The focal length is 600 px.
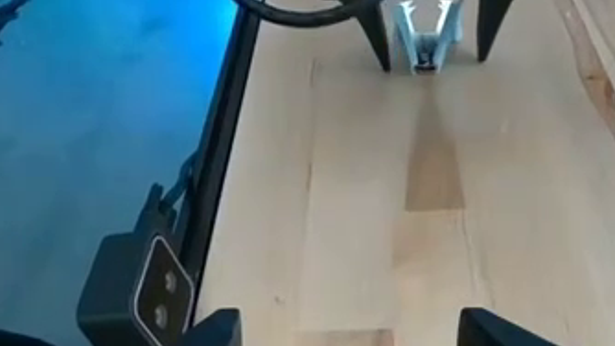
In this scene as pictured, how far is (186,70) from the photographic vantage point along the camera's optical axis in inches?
82.40

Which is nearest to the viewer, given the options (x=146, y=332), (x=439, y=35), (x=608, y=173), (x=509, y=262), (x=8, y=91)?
(x=146, y=332)

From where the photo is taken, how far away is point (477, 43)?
389mm

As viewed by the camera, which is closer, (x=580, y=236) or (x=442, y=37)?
(x=580, y=236)

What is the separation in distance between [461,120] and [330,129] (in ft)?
0.256

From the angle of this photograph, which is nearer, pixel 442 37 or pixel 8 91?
pixel 442 37

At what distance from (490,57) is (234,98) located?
171mm

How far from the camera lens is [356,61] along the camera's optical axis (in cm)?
42.0

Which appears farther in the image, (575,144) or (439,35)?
(439,35)

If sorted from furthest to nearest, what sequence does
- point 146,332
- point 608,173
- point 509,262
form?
1. point 608,173
2. point 509,262
3. point 146,332

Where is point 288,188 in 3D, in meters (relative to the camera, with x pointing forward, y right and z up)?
(0.339, -0.011, -0.010)

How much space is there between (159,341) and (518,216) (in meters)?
0.182

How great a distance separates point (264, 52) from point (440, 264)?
232 mm

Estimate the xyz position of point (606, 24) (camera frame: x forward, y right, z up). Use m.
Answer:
(0.404, 0.198, 0.097)

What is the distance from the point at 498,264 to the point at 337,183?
99 mm

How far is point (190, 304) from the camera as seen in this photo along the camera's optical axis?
10.69 inches

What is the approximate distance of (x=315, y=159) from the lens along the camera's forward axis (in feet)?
1.155

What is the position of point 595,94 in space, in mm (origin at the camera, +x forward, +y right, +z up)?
(354, 169, 45)

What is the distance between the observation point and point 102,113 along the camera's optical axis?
1993 mm

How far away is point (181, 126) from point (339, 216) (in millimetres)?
1608

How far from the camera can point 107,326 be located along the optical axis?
228 mm

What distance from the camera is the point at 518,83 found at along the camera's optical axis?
0.373m

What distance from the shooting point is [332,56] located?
429mm
